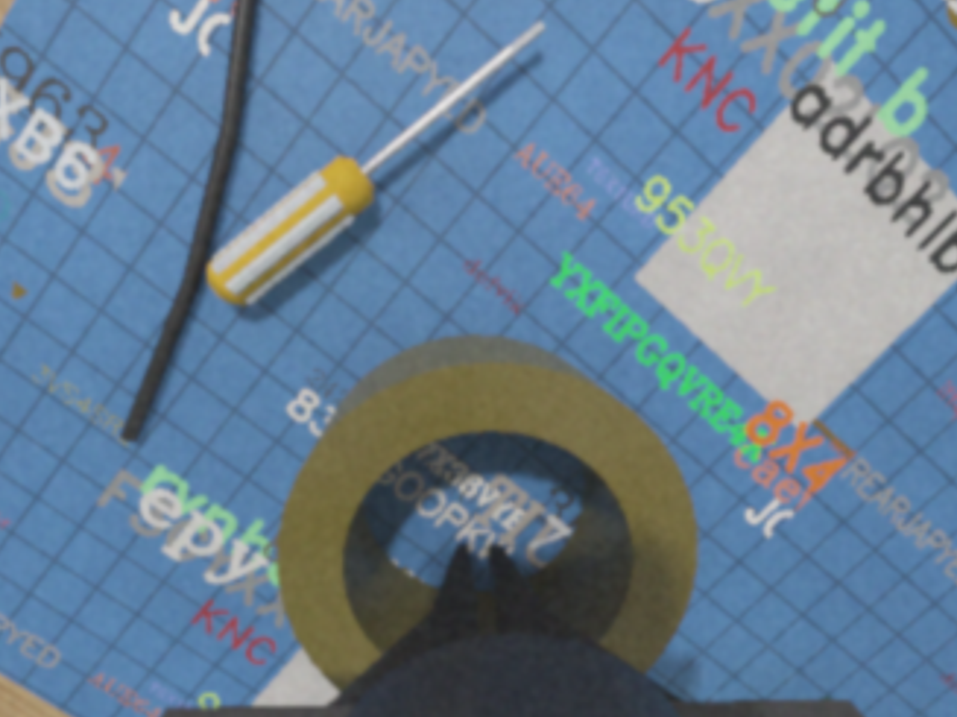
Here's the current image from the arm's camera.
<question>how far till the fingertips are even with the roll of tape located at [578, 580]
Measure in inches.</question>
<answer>0.3 inches.</answer>
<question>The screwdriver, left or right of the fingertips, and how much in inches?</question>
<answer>1.7 inches to the left.</answer>
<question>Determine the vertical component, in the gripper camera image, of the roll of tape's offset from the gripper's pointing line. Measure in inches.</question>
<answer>0.5 inches down.</answer>
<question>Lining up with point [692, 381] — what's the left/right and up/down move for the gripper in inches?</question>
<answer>2.8 inches to the right / 1.8 inches up.</answer>
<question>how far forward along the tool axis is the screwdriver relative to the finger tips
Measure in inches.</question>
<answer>0.4 inches.</answer>
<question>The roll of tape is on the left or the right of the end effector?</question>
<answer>Right.</answer>
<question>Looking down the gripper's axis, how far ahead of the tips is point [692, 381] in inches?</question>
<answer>1.2 inches.</answer>
